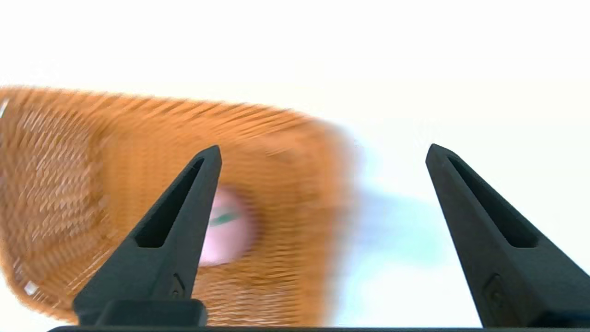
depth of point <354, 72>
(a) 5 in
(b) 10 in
b
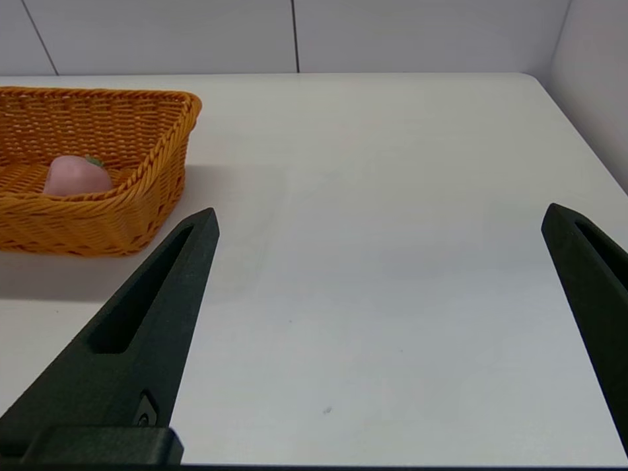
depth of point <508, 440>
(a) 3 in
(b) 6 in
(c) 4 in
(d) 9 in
d
